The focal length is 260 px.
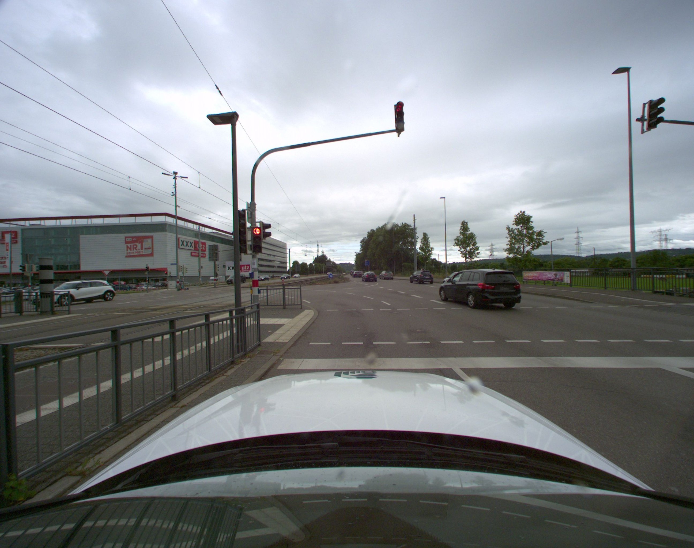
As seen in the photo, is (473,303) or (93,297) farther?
(93,297)

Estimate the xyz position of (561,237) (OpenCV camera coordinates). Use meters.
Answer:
(21.51, -3.54, 26.61)

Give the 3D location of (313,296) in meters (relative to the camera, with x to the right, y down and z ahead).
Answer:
(-2.45, 1.55, 16.83)

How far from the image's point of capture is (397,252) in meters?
62.5

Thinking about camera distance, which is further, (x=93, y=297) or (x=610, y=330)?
(x=93, y=297)

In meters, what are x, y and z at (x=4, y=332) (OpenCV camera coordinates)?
(-10.30, 1.76, 7.69)

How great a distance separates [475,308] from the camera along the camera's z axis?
10.4 metres

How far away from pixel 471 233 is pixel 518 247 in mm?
10273

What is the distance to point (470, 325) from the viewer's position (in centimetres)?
731

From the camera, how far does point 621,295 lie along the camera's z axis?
1301 centimetres

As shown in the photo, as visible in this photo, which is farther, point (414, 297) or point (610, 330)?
point (414, 297)

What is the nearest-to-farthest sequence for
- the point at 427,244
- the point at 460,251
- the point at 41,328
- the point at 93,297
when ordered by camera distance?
1. the point at 41,328
2. the point at 93,297
3. the point at 460,251
4. the point at 427,244

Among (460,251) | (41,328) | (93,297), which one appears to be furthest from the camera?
(460,251)

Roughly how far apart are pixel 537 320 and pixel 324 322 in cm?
648

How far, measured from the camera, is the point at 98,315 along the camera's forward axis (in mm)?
10986

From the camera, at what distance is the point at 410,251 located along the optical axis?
62.6 metres

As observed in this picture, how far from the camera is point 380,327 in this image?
289 inches

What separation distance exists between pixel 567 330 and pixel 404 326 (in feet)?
13.1

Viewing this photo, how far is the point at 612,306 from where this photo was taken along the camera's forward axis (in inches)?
412

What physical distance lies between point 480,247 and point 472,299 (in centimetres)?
2803

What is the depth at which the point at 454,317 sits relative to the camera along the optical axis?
856cm

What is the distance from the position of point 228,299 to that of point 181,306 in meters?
2.97

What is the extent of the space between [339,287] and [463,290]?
15.7m
